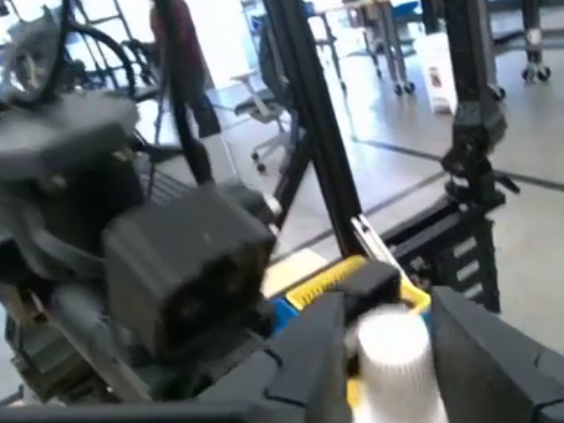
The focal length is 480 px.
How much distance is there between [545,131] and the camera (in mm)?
2761

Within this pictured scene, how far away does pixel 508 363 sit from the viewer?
0.065 meters

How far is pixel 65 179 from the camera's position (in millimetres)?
195

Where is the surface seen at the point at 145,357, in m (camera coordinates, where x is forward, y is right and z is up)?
(0.183, -0.050, -0.054)

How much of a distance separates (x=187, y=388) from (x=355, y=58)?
199.38 inches

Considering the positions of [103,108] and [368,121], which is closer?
[103,108]

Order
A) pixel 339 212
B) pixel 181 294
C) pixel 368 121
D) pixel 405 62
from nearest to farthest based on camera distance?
pixel 181 294 → pixel 339 212 → pixel 368 121 → pixel 405 62

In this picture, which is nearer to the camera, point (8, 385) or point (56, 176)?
point (56, 176)

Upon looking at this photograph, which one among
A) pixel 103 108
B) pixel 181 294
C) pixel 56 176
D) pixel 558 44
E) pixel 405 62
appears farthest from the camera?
pixel 405 62

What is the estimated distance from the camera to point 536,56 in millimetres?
3372

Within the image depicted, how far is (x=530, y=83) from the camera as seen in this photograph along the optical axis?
367.7 centimetres

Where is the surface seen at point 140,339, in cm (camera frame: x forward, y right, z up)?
(17.3, -4.9, -4.5)

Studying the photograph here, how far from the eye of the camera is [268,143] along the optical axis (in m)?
3.606

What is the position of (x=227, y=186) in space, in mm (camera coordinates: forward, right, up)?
(183, -20, 9)

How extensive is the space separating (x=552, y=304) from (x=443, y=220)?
3.591 ft

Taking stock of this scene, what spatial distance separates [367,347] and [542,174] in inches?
101.62

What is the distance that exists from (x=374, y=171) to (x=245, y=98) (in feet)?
4.278

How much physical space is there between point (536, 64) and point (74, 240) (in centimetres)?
397.1

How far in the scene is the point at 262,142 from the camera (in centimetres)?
368.6

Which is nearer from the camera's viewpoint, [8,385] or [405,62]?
[8,385]

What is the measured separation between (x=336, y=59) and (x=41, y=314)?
484.2 cm

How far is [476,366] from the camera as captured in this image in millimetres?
73

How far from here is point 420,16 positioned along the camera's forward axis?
4.343m
